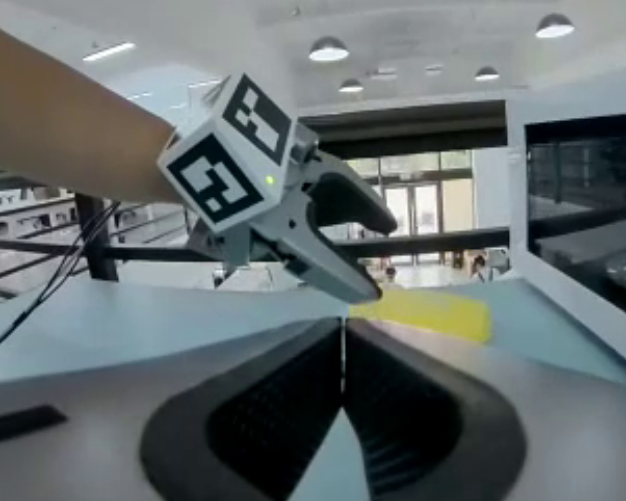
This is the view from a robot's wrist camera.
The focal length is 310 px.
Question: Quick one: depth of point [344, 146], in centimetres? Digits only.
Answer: 48.0

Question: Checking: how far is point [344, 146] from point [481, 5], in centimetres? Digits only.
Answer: 579.2

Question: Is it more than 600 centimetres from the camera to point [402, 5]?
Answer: No

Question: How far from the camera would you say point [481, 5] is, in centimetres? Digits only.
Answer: 375.1

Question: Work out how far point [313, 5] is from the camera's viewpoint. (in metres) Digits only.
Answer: 4.131

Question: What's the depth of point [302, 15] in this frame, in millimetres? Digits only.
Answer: 4417

